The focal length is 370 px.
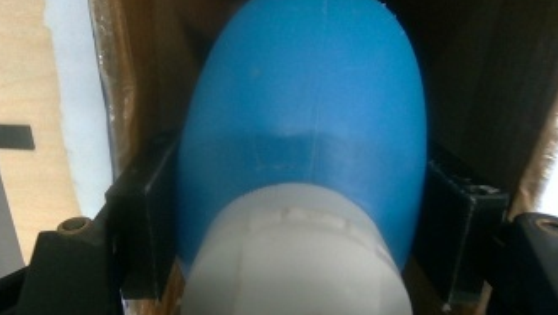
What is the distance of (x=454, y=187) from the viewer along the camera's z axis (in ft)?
0.251

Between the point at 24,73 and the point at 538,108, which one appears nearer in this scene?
the point at 538,108

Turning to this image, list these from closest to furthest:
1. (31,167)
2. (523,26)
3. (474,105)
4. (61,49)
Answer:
(523,26)
(474,105)
(61,49)
(31,167)

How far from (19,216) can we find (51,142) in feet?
0.300

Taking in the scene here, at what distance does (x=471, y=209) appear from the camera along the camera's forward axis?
0.238 feet

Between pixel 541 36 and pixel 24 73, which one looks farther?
pixel 24 73

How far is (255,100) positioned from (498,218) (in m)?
0.052

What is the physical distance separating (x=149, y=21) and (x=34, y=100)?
24.3 cm

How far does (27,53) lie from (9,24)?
0.075ft

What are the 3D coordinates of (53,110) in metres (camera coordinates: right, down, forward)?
(-0.181, -0.038, 0.278)

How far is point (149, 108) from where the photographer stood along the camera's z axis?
0.080 meters

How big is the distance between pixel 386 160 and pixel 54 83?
0.920 feet

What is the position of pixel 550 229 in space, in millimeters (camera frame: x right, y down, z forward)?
(48, 13, 69)

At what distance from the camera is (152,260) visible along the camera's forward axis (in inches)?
2.85

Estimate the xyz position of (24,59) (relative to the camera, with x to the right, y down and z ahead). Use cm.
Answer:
(-19.4, -7.4, 26.0)

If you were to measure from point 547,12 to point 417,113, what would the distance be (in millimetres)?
35

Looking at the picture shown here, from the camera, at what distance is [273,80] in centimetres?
7.5

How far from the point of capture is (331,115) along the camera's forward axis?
0.073 metres

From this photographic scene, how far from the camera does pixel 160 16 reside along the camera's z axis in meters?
0.100

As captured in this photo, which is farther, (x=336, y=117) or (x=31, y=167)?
(x=31, y=167)

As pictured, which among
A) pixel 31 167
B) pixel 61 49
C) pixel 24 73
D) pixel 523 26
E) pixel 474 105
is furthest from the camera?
pixel 31 167

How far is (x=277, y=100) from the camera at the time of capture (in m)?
0.073

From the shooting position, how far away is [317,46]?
7.7 cm
